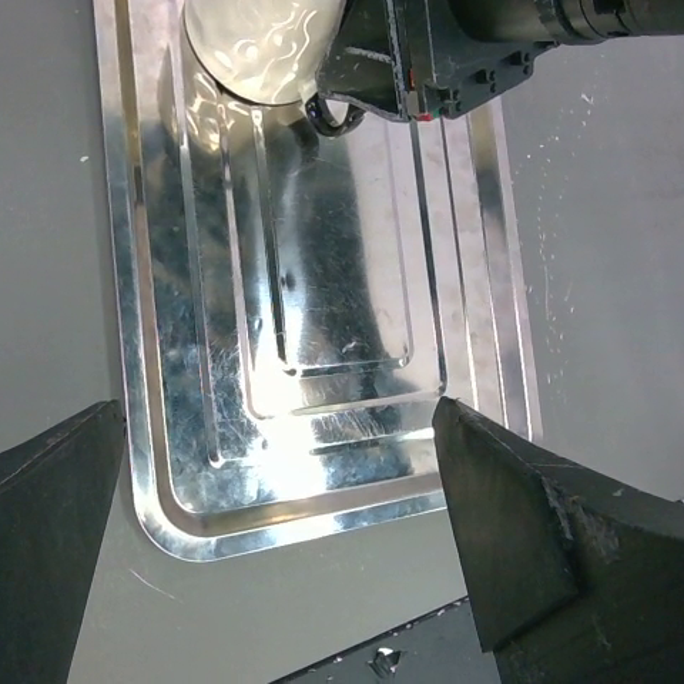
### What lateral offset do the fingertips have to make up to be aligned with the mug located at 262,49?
left by 0.8 cm

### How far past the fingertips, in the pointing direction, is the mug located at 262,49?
20.6 cm

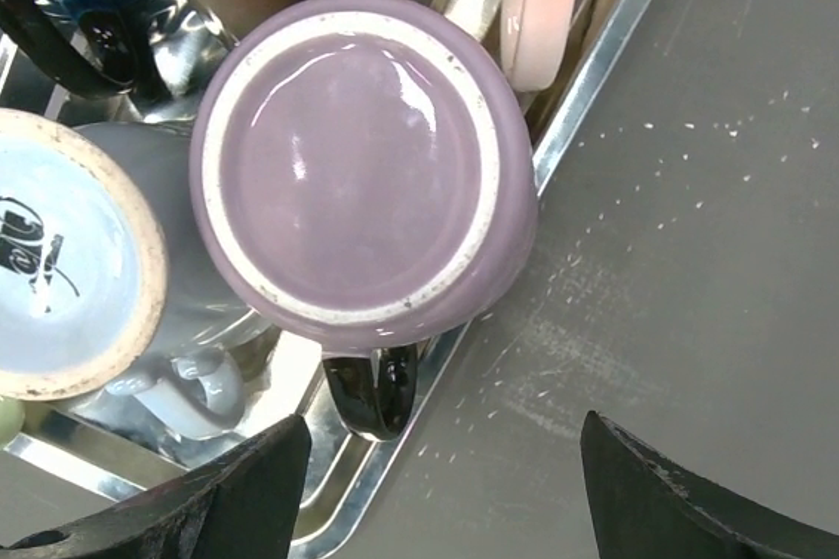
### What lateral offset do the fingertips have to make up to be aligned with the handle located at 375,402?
left by 2.0 cm

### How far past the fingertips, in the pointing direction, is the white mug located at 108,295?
1.7 cm

